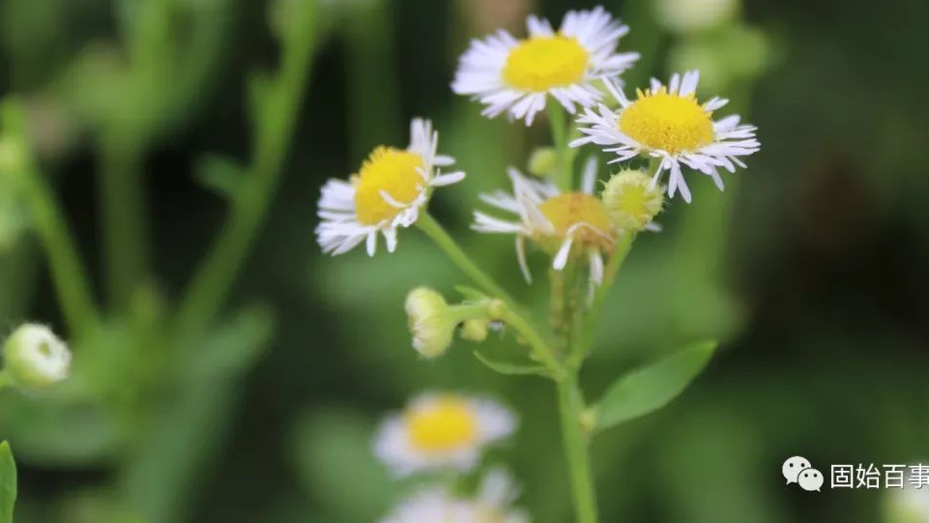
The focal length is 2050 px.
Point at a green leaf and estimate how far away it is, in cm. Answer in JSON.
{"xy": [653, 386], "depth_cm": 18.2}
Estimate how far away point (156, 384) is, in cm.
26.1
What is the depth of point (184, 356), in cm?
25.8
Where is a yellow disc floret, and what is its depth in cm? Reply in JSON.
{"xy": [667, 123], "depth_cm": 16.9}
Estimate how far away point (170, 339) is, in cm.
26.5
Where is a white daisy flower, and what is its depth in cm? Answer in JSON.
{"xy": [670, 131], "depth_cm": 16.9}
